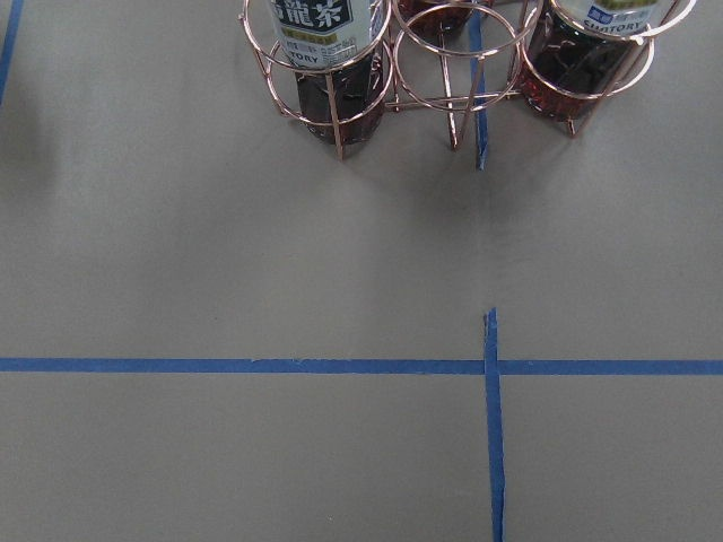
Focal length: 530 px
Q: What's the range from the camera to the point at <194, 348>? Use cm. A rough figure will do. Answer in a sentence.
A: The point at <194, 348> is at a depth of 38 centimetres.
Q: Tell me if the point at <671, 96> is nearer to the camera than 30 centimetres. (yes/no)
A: No.
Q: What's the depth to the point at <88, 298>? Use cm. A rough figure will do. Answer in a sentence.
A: The camera sees the point at <88, 298> at a depth of 39 centimetres.
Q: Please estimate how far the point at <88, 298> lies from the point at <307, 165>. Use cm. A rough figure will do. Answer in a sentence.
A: The straight-line distance between the point at <88, 298> and the point at <307, 165> is 19 centimetres.
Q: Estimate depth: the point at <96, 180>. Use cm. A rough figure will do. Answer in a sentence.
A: Measured from the camera, the point at <96, 180> is 42 centimetres away.
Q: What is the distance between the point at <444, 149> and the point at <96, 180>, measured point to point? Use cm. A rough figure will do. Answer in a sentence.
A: The segment joining the point at <444, 149> and the point at <96, 180> has a length of 27 centimetres.
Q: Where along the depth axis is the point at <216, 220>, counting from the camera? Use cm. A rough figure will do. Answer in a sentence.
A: The point at <216, 220> lies at roughly 40 centimetres from the camera.
